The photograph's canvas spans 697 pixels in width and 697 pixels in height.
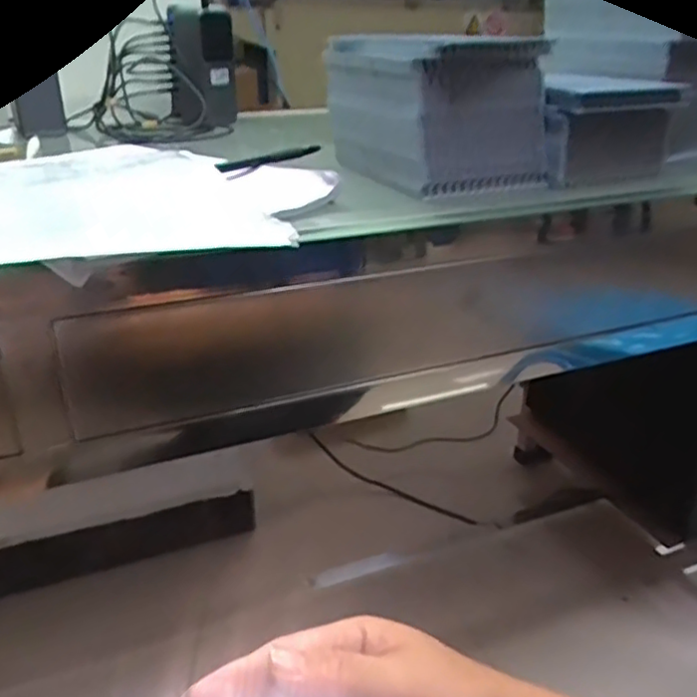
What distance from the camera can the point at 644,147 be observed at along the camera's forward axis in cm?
64.5

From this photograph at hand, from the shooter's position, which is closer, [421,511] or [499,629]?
[499,629]

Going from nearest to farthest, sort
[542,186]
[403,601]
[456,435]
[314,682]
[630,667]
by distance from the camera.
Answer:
[314,682] → [542,186] → [630,667] → [403,601] → [456,435]

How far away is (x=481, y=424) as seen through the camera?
141.4 centimetres

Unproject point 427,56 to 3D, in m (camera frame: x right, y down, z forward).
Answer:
(0.056, -0.206, 0.485)

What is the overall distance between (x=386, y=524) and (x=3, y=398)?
98.9cm

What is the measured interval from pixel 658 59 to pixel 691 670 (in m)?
0.920

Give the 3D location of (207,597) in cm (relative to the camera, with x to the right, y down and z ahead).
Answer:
(-25.0, 44.2, 121.8)

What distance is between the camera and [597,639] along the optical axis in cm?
113.6

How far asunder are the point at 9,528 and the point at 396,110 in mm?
941

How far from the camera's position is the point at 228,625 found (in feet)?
4.013

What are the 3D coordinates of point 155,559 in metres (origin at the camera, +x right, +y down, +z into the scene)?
(-0.337, 0.368, 1.201)

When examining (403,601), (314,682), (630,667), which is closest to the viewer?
(314,682)

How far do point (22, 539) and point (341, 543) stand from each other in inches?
21.27

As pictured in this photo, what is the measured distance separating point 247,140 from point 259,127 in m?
0.043

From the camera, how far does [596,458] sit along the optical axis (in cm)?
124.7

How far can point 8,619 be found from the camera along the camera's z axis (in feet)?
3.710

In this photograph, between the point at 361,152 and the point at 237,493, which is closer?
the point at 361,152

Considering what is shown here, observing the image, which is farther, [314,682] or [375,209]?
[375,209]

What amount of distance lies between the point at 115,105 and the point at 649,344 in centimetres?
66.6

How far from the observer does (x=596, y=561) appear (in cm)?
113.5

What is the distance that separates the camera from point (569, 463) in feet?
4.305

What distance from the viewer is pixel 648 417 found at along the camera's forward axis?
40.87 inches
